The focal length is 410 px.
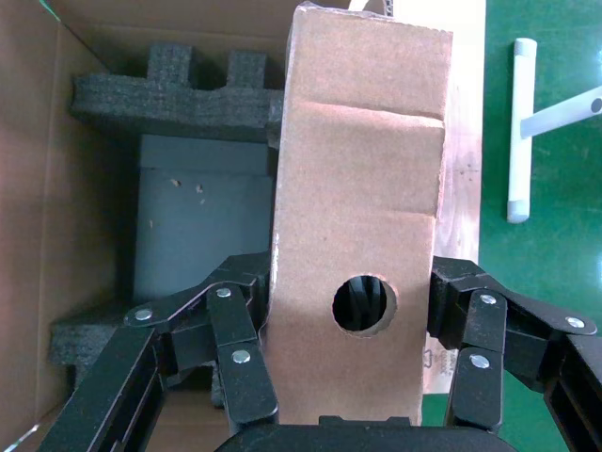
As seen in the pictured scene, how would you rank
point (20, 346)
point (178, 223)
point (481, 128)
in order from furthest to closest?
point (481, 128) > point (178, 223) > point (20, 346)

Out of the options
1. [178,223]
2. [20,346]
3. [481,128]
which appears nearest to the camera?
[20,346]

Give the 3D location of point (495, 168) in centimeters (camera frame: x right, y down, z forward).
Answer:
(58.0, -17.3, 119.5)

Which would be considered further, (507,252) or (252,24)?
(507,252)

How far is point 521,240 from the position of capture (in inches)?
48.11

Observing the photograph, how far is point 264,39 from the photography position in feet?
1.338

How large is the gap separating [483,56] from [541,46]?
221mm

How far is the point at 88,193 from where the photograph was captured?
46.4cm

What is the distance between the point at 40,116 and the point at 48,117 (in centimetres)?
1.0

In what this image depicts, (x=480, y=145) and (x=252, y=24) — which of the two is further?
(x=480, y=145)

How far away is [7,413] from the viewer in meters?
0.349

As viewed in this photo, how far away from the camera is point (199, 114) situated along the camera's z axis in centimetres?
41.3

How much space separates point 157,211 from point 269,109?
189 millimetres

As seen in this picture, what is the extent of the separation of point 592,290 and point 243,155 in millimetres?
1294

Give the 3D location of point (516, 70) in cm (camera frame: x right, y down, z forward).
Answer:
(63.1, -45.5, 116.6)

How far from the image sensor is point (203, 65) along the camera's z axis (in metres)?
0.442

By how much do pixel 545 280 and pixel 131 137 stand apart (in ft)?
4.109

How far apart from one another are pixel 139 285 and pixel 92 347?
0.344 feet

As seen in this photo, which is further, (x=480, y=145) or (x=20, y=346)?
(x=480, y=145)

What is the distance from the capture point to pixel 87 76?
1.314ft

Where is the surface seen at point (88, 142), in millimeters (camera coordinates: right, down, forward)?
(-230, -91, 456)

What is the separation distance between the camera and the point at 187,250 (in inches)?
19.69

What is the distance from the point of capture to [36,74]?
0.362 metres
